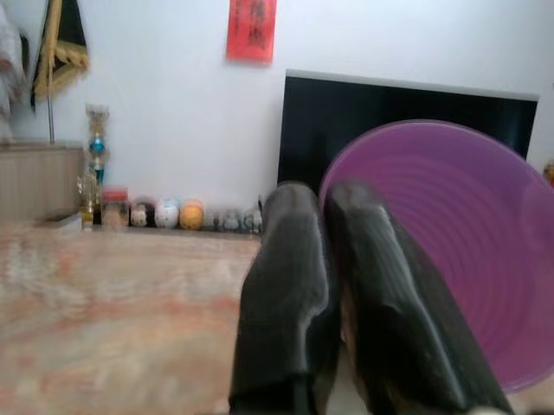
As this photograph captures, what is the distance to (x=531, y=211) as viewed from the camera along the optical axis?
112mm

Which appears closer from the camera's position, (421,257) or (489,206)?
(421,257)

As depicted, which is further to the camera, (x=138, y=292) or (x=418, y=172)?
(x=138, y=292)

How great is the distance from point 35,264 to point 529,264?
714 millimetres

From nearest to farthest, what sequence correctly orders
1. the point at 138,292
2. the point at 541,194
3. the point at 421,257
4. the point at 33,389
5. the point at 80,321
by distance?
the point at 421,257, the point at 541,194, the point at 33,389, the point at 80,321, the point at 138,292

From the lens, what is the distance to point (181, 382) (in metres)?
0.338

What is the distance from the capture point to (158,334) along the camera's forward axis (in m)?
0.416

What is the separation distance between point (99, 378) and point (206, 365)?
102 mm

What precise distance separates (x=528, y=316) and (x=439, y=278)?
0.061m

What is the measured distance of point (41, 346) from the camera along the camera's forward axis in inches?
14.83

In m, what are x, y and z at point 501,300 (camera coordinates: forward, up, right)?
(0.112, -0.032, 0.072)

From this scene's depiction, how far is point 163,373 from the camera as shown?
349 millimetres

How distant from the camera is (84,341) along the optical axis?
0.390m

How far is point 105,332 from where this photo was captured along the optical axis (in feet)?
1.349

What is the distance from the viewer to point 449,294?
64 mm

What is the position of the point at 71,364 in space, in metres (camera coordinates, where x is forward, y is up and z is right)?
(0.349, -0.165, -0.209)

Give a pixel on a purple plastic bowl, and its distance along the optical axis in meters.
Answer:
(441, 250), 0.125 meters

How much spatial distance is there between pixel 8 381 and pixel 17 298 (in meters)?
0.193
